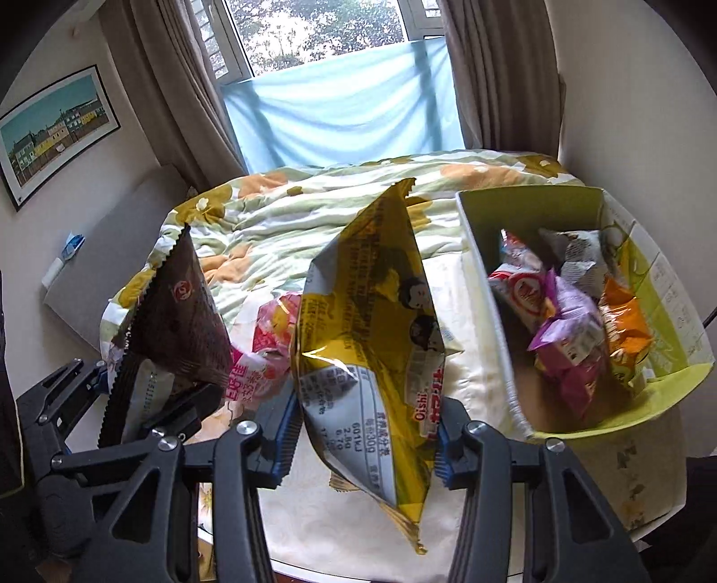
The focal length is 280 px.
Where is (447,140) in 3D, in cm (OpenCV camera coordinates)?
(46.2, -86.2, 119.1)

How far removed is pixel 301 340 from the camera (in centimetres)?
10.2

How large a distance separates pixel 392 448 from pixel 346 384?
0.091 feet

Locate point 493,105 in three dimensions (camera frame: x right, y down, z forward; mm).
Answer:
(608, -902, 881)

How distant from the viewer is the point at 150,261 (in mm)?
839

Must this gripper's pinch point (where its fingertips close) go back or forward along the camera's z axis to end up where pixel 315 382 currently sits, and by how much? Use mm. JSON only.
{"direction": "back", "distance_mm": 33}

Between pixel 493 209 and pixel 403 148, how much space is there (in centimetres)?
117.5

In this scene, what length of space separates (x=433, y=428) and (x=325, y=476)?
19.4cm

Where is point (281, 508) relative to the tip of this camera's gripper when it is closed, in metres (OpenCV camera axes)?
(-0.079, 0.167, 0.085)

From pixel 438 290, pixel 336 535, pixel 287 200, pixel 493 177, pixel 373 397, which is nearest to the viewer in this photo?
pixel 373 397

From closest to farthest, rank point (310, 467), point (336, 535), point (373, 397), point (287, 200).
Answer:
point (373, 397) < point (336, 535) < point (310, 467) < point (287, 200)

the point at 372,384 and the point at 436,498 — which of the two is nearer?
the point at 372,384

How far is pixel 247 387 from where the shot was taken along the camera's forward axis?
29.0 cm

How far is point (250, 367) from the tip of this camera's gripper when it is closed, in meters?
0.202

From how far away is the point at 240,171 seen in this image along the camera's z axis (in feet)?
3.950

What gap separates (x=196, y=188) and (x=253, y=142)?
408 mm

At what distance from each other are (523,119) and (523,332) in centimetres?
131.5

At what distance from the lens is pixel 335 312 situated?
10.5 centimetres

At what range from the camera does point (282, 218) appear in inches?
35.81

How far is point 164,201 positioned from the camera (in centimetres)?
105.5

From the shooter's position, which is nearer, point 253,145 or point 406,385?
point 406,385

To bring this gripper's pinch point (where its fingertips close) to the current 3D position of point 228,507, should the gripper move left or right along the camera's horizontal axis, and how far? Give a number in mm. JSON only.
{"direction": "left", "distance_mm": 31}

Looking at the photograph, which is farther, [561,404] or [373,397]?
[561,404]

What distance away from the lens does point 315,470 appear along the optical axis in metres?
0.235

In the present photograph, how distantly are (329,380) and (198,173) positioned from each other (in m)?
1.575

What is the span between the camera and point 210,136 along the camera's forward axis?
1.014 m

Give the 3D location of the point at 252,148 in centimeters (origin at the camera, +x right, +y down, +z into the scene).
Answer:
(-59.5, -88.0, 127.1)
